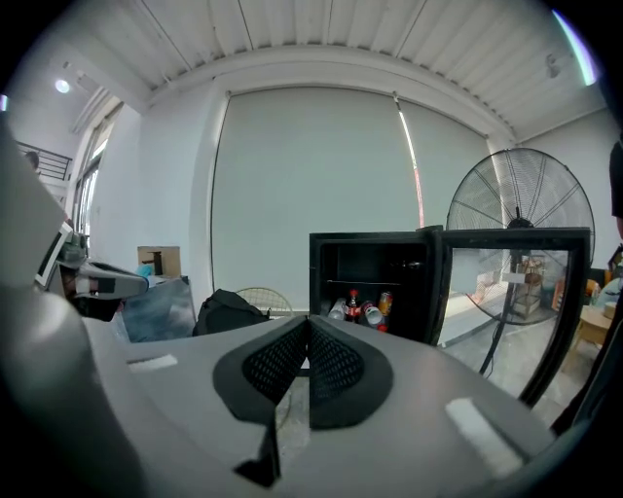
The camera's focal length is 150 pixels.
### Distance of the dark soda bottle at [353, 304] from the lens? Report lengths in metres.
0.523 m.

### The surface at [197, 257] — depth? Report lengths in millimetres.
934 mm.

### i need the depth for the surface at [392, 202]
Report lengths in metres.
1.041 m.

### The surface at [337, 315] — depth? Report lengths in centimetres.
56.1 cm.

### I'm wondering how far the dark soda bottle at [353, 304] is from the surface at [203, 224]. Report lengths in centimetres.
117.6 cm.

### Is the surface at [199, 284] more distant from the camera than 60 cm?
Yep.

